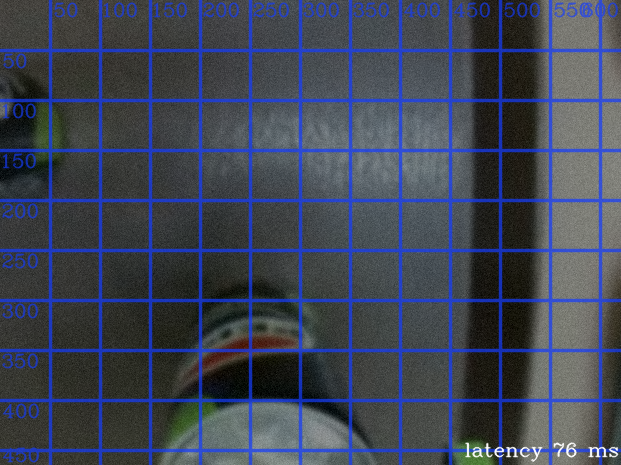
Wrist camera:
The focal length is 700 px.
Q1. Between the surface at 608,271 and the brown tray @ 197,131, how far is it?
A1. 17.4 centimetres

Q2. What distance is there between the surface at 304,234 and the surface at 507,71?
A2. 9.5 centimetres

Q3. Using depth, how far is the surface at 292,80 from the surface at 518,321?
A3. 12.1 centimetres

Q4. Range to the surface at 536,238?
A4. 24.0 centimetres

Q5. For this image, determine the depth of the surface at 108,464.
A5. 26.8 centimetres

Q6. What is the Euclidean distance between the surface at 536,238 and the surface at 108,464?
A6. 18.9 centimetres

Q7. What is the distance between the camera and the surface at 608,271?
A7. 27.5 centimetres

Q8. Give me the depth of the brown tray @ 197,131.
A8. 24.9 centimetres

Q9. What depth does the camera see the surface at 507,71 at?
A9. 24.2 centimetres

